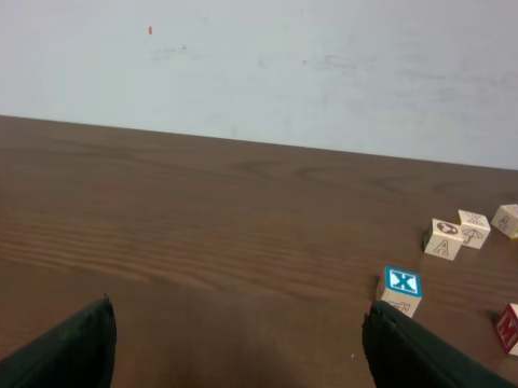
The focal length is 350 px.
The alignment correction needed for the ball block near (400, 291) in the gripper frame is 13 centimetres to the right and 13 centimetres down.
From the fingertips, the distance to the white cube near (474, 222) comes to 40 centimetres.
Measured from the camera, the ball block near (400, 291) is 29 centimetres away.
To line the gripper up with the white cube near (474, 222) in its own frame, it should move 26 centimetres to the right and 13 centimetres down.
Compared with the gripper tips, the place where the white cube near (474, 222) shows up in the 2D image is higher.
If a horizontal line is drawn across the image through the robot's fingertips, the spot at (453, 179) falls above it.
